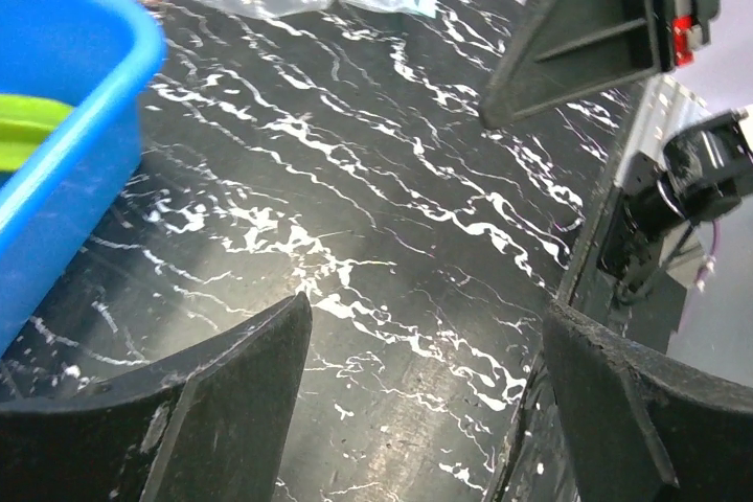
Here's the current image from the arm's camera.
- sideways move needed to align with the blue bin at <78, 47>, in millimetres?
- 237 mm to the left to line up with the blue bin at <78, 47>.
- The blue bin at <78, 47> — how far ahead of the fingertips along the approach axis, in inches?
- 8.6 in from the fingertips.
